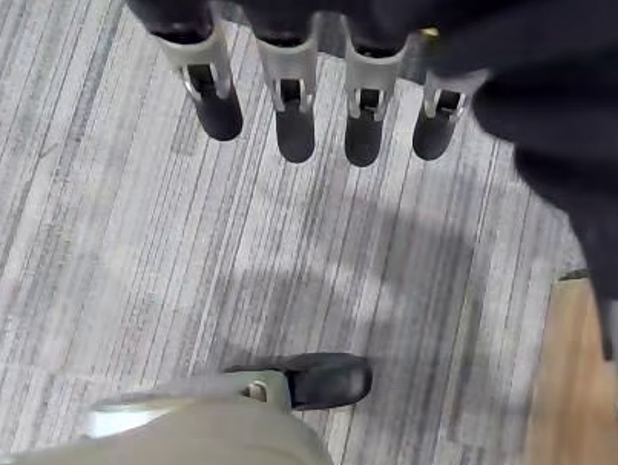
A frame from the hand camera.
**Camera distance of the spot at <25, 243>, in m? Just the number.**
0.598

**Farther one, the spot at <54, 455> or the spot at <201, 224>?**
spot at <201, 224>

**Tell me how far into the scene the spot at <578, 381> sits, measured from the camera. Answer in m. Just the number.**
0.568

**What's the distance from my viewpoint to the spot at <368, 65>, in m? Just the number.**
0.159

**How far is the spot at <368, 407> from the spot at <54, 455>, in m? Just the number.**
0.447

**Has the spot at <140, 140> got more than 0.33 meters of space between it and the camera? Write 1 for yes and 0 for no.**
1

